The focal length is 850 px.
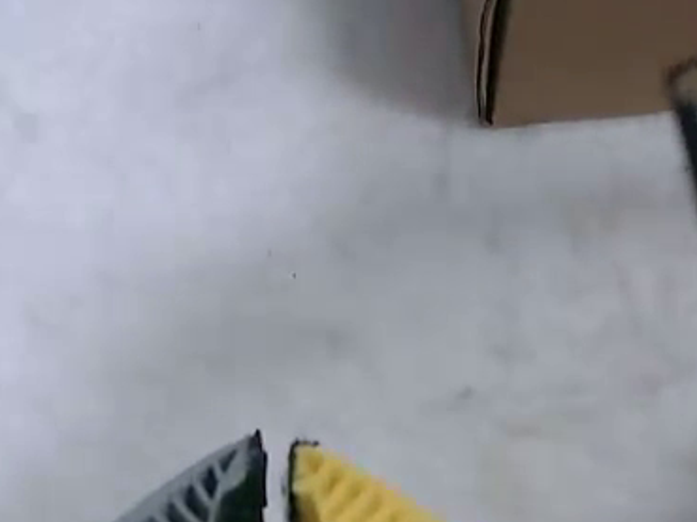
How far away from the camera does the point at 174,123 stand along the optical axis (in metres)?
0.199

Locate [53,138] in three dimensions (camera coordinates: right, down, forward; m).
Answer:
(-0.069, -0.028, 0.198)

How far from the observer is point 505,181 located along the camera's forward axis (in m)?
0.191

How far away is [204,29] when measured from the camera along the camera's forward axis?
0.211 metres

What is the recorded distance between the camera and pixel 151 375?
0.172 meters

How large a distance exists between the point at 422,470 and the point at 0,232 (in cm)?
10.5

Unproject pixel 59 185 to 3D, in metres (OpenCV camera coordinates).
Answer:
(-0.066, -0.017, 0.192)

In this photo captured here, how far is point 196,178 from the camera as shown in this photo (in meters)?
0.193

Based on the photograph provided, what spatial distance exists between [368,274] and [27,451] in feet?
0.255

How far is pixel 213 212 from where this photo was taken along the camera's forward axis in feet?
0.619

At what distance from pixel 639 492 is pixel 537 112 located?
3.32 inches

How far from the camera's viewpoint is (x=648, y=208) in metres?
0.188

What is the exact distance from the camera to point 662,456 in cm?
16.4

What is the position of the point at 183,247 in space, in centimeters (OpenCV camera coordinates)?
(-3.6, -0.3, 18.5)

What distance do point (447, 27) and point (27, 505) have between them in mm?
144

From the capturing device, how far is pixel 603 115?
197mm

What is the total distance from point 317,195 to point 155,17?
0.214 feet

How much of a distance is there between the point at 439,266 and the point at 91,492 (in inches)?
3.33
